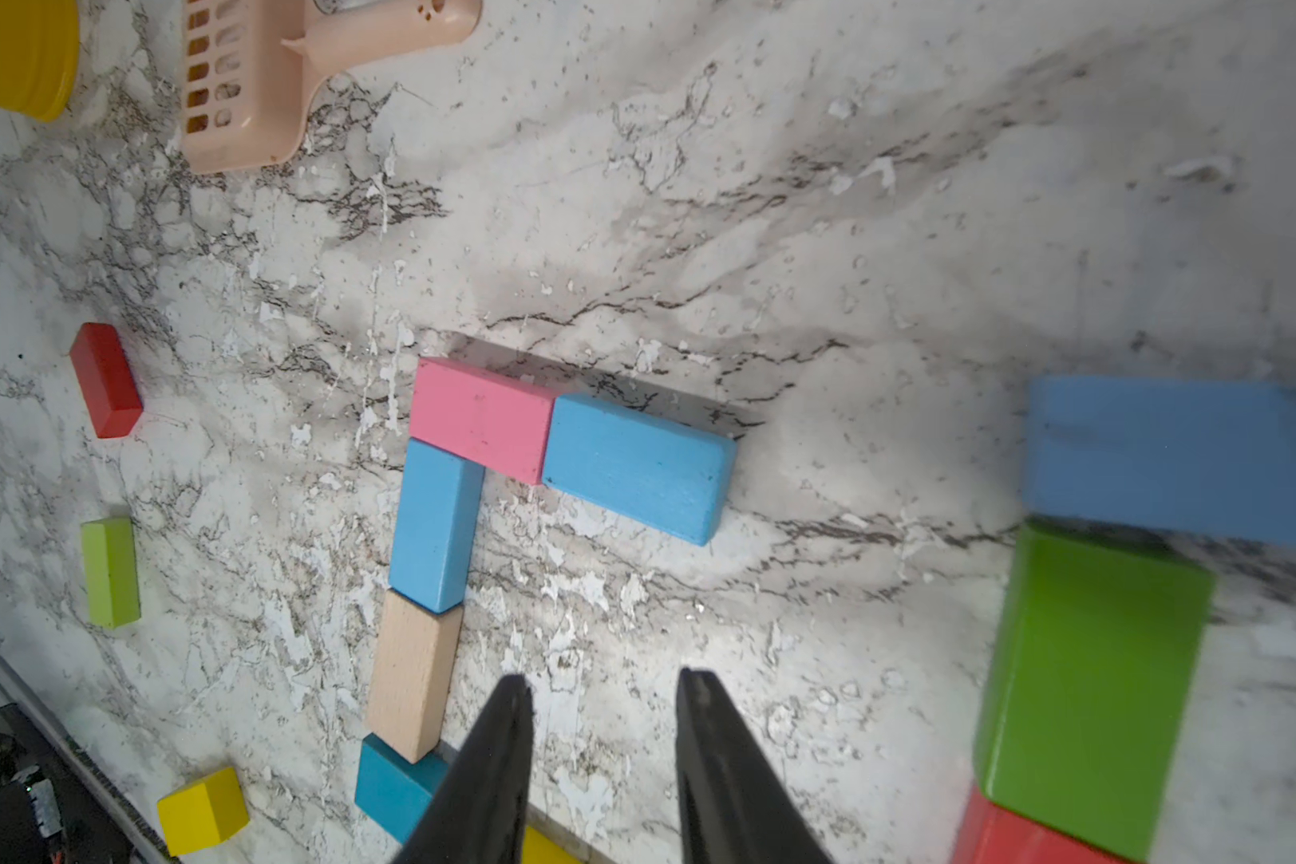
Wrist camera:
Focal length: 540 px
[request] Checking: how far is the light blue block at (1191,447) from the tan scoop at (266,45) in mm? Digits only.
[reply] 322
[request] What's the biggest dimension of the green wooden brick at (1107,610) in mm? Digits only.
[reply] 61
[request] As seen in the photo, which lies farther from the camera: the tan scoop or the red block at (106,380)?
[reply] red block
